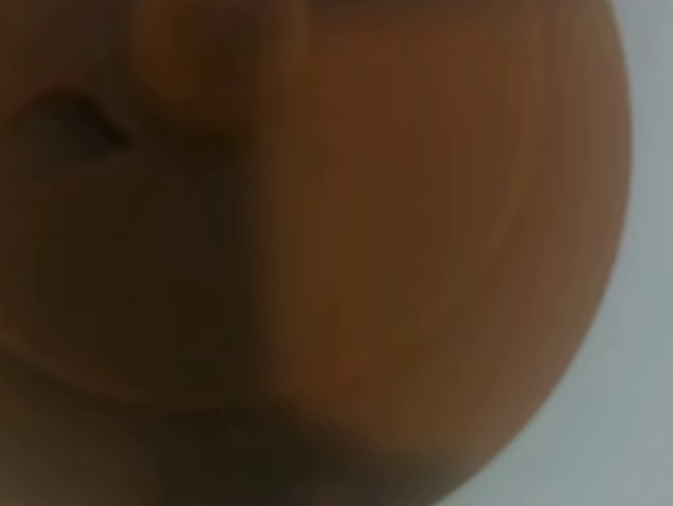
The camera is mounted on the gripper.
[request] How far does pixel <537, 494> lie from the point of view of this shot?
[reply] 36.7 centimeters
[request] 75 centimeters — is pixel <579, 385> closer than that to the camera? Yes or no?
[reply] yes
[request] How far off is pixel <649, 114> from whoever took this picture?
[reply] 33.7 centimeters
